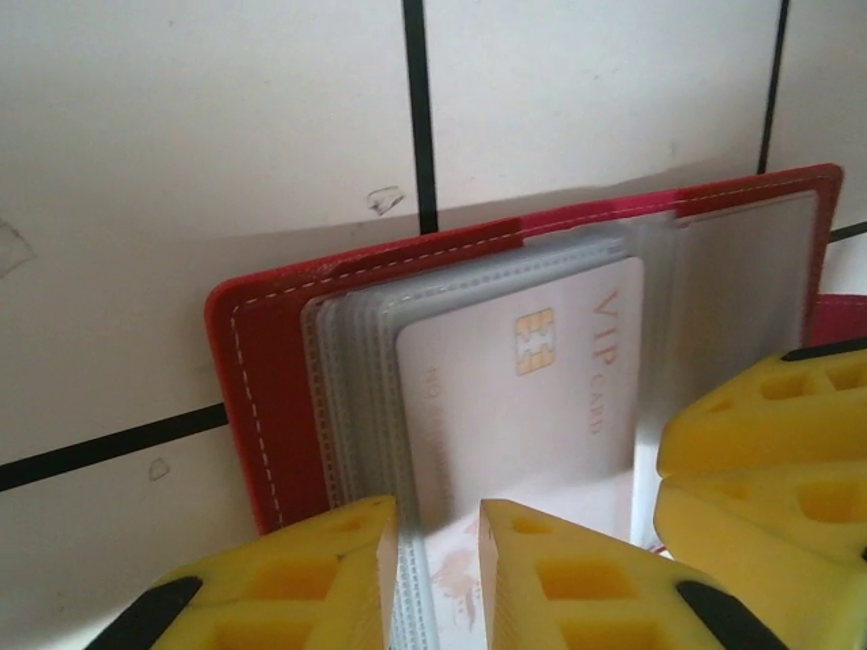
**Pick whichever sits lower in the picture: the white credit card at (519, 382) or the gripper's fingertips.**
the gripper's fingertips

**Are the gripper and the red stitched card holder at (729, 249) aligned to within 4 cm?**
nope

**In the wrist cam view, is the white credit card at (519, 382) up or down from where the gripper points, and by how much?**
up: 2.0 cm

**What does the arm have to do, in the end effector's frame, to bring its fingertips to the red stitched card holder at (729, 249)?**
right: 6.9 cm / up: 3.3 cm / forward: 5.4 cm

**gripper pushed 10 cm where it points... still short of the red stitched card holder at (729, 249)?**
nope

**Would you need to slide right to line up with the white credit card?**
yep

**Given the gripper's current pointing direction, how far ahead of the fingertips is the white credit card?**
1.4 cm

